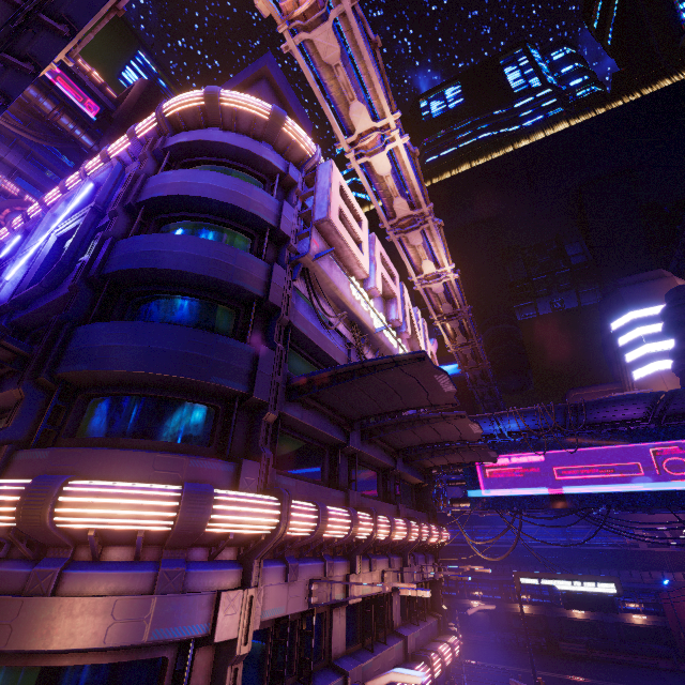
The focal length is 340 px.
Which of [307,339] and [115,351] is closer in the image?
[115,351]

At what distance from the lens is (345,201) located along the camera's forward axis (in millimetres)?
14156

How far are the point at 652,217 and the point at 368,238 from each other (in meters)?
84.3

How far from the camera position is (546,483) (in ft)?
73.7

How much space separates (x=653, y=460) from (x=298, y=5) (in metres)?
28.4

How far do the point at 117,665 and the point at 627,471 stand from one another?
85.0 feet

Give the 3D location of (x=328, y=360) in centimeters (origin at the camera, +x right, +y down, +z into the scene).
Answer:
(-56, 69, 1337)

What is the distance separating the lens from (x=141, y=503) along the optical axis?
5934 millimetres

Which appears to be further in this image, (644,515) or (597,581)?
(644,515)

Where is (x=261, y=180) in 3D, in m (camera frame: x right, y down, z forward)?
(-3.09, -6.19, 13.08)

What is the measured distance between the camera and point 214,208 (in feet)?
35.8

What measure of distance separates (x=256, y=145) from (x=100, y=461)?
1152 centimetres

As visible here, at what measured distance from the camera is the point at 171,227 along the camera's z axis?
36.2ft

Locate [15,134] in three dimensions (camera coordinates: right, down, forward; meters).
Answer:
(-31.74, -20.21, 33.25)

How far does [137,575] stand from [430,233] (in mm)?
19357

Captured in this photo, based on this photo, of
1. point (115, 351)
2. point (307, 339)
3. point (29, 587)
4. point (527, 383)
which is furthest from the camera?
point (527, 383)

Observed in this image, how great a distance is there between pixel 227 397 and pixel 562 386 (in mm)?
81575

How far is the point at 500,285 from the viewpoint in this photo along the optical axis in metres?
76.9

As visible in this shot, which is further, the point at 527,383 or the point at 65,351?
the point at 527,383

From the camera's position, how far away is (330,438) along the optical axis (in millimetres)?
12023

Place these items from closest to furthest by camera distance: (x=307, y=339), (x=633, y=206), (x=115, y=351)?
1. (x=115, y=351)
2. (x=307, y=339)
3. (x=633, y=206)

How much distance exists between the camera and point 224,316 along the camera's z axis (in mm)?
9852

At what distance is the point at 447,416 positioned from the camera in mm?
12578
